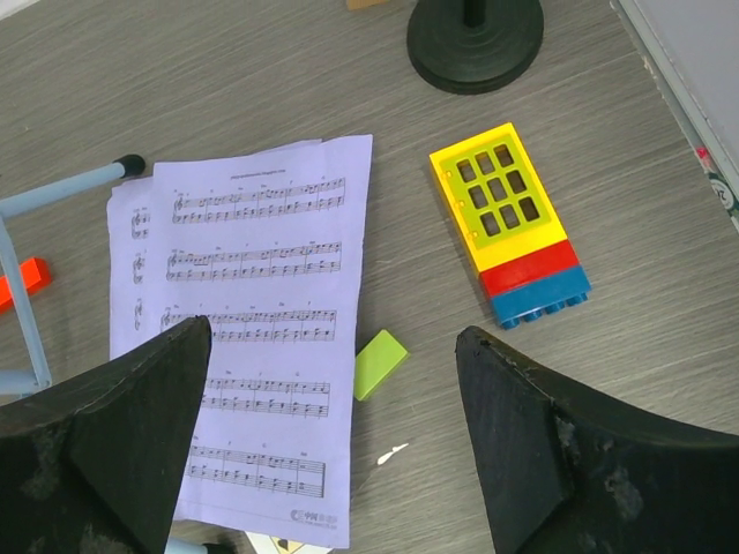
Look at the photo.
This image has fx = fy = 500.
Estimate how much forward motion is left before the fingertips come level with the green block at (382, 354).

10.5 cm

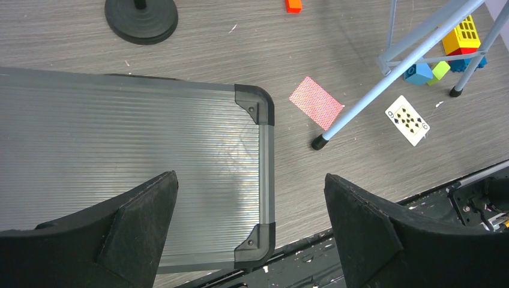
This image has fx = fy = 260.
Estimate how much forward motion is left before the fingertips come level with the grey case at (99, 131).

9.6 cm

